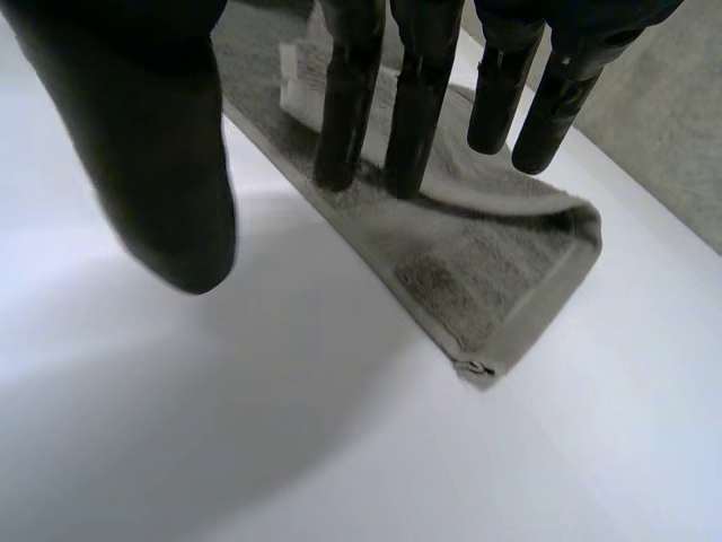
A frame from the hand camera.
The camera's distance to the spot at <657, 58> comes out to 22 inches.
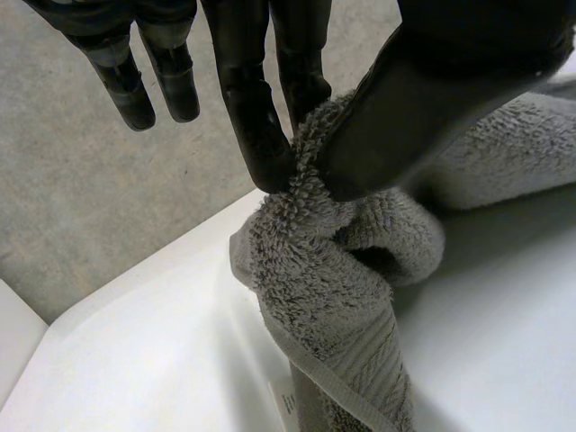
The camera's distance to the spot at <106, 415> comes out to 12 inches.
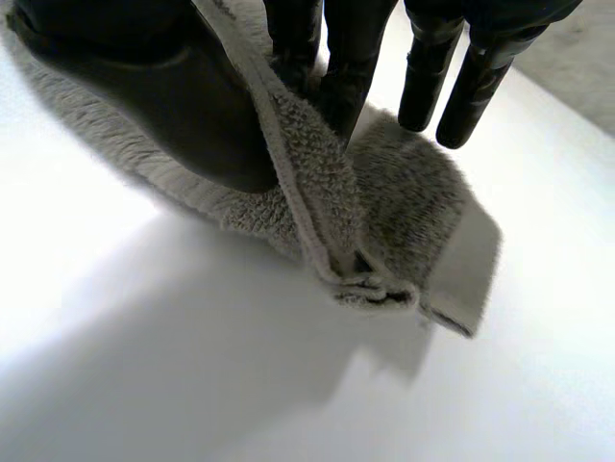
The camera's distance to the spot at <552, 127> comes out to 19 inches.
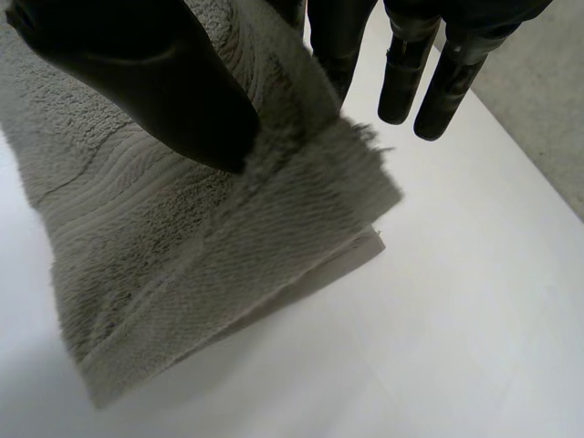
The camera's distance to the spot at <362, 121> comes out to 18 inches.
